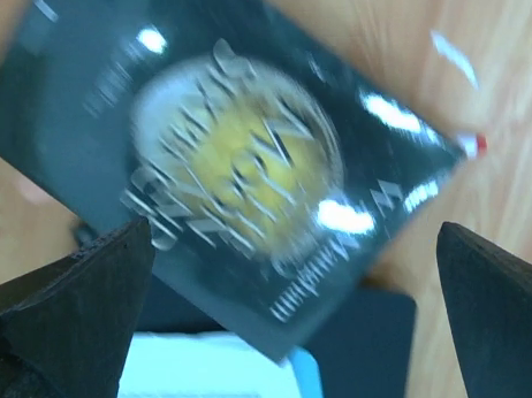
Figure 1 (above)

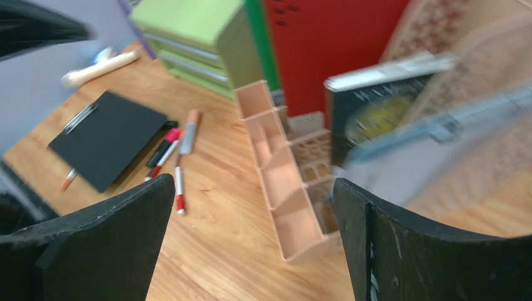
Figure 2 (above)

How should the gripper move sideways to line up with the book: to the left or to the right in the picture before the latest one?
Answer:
Left.
